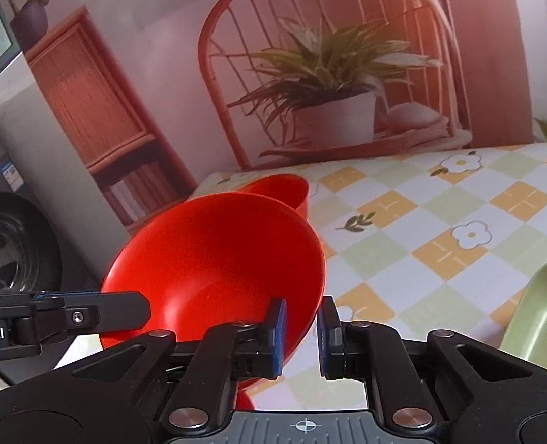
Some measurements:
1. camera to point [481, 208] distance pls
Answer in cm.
38 centimetres.
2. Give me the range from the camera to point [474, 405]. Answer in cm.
5 centimetres.
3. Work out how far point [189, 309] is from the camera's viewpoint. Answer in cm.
20 centimetres.
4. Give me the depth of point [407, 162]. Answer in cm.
51 centimetres.
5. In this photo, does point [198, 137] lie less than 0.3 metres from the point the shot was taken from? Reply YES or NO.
NO.
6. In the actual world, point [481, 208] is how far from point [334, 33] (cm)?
34 centimetres.
